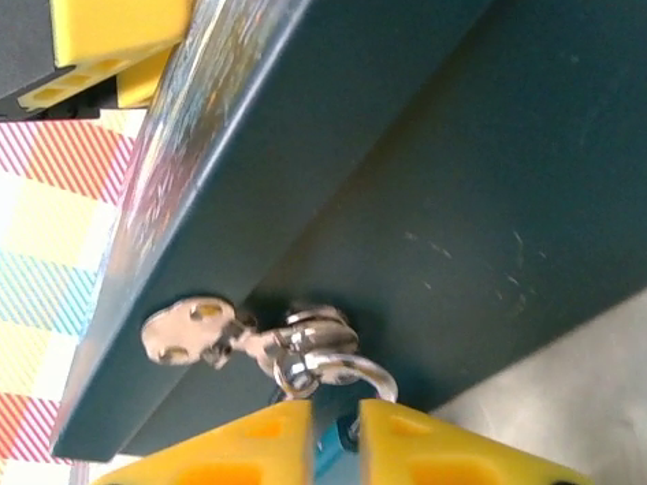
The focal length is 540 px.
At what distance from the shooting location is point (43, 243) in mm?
651

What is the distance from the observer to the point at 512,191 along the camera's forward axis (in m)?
0.07

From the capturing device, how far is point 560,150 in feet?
0.21

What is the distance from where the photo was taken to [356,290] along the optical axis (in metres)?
0.09

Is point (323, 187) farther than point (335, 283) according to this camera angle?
No

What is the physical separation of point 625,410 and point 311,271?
0.183 ft

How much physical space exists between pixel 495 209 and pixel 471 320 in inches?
1.14

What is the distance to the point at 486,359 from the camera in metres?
0.11

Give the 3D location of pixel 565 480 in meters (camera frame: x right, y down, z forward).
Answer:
(0.029, 0.028, 0.065)

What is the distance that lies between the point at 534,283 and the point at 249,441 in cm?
5.0

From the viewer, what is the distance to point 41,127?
0.63 meters

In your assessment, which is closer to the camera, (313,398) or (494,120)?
(494,120)

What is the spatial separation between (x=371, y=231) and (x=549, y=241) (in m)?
0.03

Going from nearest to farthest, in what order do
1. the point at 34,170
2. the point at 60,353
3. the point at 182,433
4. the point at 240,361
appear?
1. the point at 240,361
2. the point at 182,433
3. the point at 34,170
4. the point at 60,353

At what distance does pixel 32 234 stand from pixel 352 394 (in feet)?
2.10

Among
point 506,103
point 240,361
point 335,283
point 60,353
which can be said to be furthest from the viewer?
point 60,353

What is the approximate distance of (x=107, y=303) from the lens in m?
0.11

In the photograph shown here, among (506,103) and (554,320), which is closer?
(506,103)

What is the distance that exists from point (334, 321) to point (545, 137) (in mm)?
47

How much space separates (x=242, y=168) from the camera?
0.203ft

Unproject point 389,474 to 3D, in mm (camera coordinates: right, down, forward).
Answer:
(8, 29, 67)

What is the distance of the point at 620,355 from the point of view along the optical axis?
91 millimetres

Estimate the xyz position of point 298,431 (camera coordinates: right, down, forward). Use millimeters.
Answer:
(-4, 27, 79)
